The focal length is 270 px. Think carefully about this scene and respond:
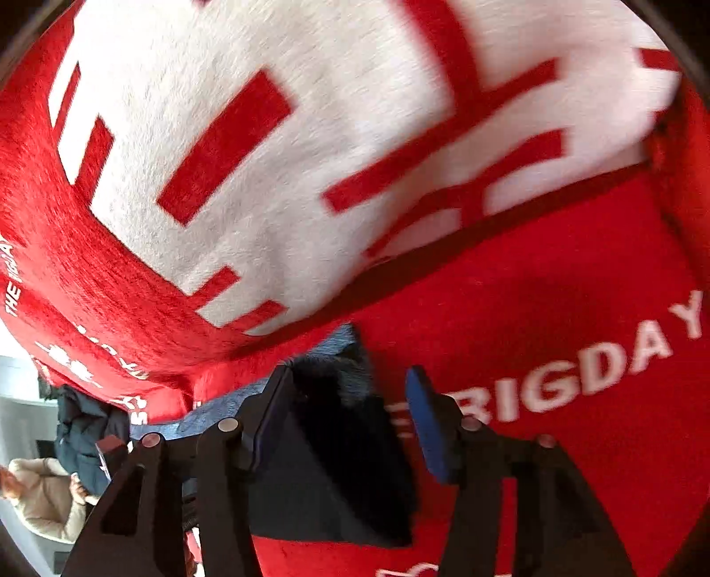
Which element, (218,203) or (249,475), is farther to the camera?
(218,203)

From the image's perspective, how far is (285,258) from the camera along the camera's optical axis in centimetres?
11.8

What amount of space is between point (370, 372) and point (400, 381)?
0.75 inches

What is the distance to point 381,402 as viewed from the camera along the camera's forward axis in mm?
146

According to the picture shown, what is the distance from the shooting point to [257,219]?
0.098m

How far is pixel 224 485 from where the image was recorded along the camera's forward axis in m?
0.051

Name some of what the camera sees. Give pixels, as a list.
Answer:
- seated person (39, 497)

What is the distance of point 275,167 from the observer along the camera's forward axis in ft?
0.270

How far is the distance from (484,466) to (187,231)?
0.134 m

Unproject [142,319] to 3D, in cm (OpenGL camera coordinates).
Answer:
(-14.1, -1.4, -14.5)

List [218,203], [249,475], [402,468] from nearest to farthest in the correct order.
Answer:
[249,475] → [218,203] → [402,468]

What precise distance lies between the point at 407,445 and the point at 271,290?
11.4 cm

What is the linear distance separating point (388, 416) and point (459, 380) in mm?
46

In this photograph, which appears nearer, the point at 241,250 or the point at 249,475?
the point at 249,475

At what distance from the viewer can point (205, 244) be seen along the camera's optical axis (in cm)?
10.4

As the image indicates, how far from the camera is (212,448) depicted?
0.062 metres

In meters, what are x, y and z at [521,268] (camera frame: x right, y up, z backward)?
(0.090, 0.016, -0.122)

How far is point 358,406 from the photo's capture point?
142 millimetres
